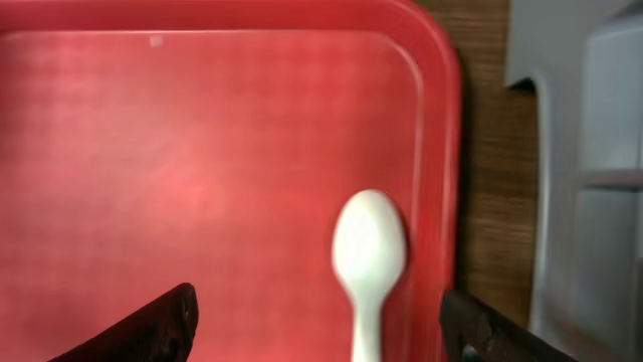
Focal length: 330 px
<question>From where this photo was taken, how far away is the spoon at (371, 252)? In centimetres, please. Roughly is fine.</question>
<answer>The range from the camera to the spoon at (371, 252) is 15cm.</answer>
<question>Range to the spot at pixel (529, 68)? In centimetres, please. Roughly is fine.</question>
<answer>From where the picture was taken, the spot at pixel (529, 68) is about 14cm away.</answer>
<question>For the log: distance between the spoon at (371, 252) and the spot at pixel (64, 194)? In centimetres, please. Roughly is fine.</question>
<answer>The spot at pixel (64, 194) lies at a distance from the spoon at (371, 252) of about 18cm.</answer>
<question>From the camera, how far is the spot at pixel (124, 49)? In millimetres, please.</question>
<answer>Looking through the camera, the spot at pixel (124, 49) is about 190mm away.</answer>
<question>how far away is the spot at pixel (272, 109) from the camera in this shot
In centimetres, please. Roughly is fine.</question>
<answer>The z-distance from the camera to the spot at pixel (272, 109) is 18cm.</answer>
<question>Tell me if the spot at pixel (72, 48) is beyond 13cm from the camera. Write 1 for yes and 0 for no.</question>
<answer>1</answer>
